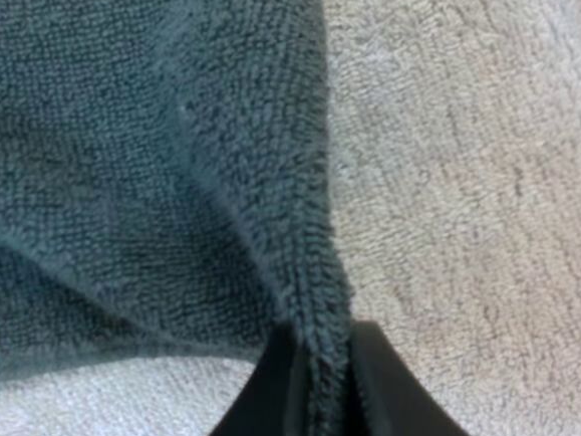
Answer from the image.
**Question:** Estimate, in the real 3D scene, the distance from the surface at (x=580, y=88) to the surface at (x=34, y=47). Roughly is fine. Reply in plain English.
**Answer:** Between the surface at (x=580, y=88) and the surface at (x=34, y=47), the distance is 0.14 meters.

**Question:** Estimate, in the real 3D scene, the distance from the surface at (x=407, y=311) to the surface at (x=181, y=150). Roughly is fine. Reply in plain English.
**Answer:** Between the surface at (x=407, y=311) and the surface at (x=181, y=150), the distance is 0.08 meters.

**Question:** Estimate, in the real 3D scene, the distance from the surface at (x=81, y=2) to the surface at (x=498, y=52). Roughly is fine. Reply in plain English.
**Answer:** Between the surface at (x=81, y=2) and the surface at (x=498, y=52), the distance is 0.10 meters.

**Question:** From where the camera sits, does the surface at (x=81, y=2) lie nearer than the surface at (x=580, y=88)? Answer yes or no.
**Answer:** yes

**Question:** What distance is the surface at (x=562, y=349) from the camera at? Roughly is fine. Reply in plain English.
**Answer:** Relative to the camera, the surface at (x=562, y=349) sits at a depth of 0.17 meters.

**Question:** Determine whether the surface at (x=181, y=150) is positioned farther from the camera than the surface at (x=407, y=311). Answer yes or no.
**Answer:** no

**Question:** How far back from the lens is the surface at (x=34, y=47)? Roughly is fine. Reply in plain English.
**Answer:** From where the picture was taken, the surface at (x=34, y=47) is about 0.14 meters away.

